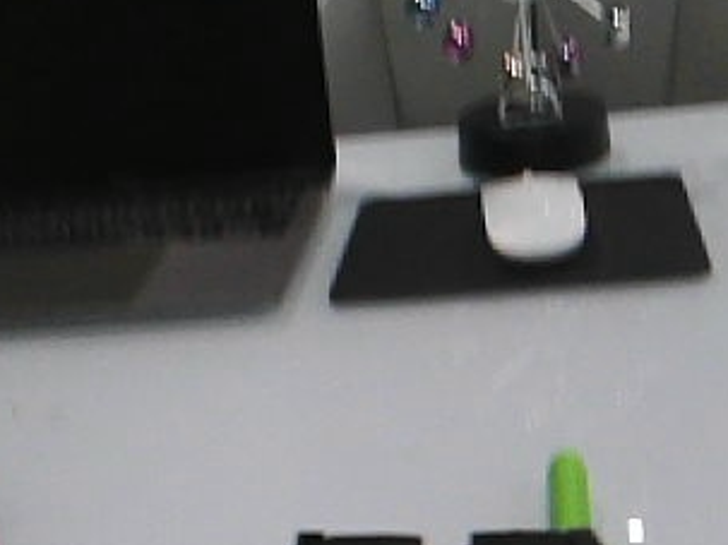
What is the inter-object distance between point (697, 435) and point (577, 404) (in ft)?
0.190

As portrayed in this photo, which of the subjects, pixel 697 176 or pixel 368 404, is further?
pixel 697 176

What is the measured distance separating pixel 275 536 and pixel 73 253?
0.339m

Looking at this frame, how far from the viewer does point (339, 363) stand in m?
0.585

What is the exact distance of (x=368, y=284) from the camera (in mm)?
666

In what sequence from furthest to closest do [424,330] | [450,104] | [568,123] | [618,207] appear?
[450,104] > [568,123] > [618,207] > [424,330]

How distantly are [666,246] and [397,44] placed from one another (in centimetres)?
47.4

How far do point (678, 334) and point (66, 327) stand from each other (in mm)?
333

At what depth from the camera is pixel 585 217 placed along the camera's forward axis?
2.323 ft

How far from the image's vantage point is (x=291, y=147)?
0.827m

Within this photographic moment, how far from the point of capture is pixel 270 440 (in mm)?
526

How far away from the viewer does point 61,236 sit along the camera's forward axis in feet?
2.540

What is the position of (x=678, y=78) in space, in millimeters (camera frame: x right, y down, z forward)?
(263, -163, 983)

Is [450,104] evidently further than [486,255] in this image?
Yes

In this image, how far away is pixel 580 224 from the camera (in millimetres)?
651

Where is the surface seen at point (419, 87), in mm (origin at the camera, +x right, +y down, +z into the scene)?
(50, -168, 1076)

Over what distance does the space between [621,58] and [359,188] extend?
31.1 centimetres

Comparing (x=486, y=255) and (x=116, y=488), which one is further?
(x=486, y=255)

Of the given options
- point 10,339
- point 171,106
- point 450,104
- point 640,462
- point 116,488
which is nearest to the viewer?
point 640,462

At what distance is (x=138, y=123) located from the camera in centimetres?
84.0

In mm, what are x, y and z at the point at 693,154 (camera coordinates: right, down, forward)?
(222, -79, 790)

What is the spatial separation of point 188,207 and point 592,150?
0.273 metres

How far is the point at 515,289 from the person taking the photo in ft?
2.074
